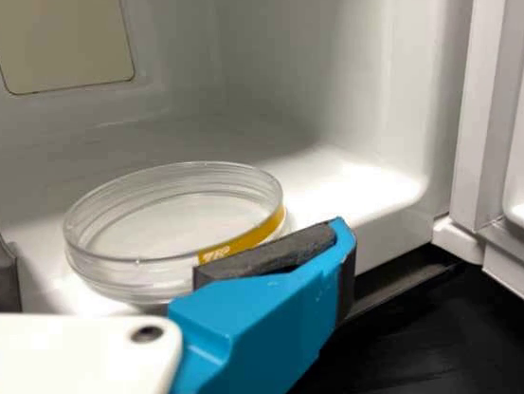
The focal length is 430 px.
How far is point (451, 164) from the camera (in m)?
0.226
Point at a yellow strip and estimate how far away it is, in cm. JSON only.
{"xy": [262, 232], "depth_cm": 16.3}
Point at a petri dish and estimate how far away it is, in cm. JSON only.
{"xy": [136, 234], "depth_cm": 19.6}
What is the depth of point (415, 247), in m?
0.243
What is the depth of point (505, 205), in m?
0.186
